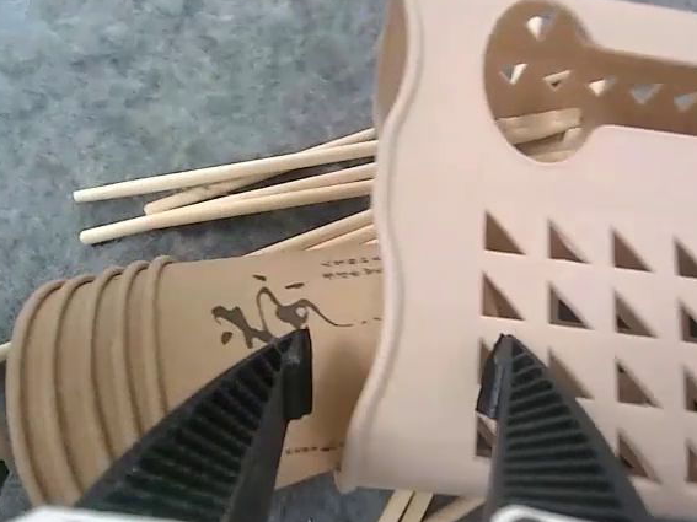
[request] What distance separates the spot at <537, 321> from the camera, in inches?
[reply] Estimated at 5.9in.
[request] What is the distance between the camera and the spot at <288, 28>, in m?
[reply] Approximately 0.236m.
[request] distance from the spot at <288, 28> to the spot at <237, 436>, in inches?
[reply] It's about 7.5in.
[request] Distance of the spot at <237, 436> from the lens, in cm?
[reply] 9.8cm or so.
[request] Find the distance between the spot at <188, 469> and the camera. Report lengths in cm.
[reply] Somewhere near 8.8cm.
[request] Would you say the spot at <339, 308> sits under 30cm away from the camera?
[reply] yes
